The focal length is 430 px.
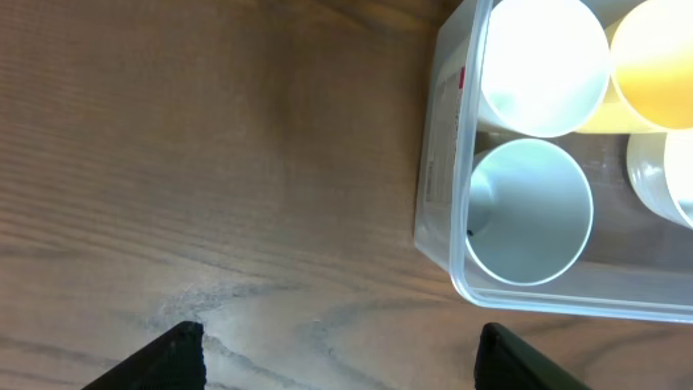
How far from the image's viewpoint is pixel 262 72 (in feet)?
0.94

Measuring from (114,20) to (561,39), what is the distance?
0.882ft

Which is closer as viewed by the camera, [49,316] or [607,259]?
[49,316]

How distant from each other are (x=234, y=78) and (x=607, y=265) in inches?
12.21

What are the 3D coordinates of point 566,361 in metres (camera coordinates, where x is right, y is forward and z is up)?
(0.170, 0.335, -0.129)

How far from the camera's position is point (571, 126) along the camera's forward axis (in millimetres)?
231

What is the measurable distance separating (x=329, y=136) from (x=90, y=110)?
156 millimetres

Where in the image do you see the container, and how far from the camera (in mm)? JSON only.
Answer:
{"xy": [437, 206], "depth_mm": 248}

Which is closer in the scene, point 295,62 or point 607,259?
point 295,62

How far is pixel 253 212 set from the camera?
289mm

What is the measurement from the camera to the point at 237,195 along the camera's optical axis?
11.30 inches

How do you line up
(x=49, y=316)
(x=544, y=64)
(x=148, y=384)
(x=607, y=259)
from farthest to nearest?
(x=607, y=259)
(x=49, y=316)
(x=544, y=64)
(x=148, y=384)

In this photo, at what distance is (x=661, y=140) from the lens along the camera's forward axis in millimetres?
280

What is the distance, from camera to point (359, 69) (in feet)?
0.98

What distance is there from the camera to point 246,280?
0.953 feet

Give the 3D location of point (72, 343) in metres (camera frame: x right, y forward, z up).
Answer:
(-0.179, 0.272, -0.096)

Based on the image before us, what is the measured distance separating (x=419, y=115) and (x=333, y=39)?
0.08m

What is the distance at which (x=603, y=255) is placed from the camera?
334mm
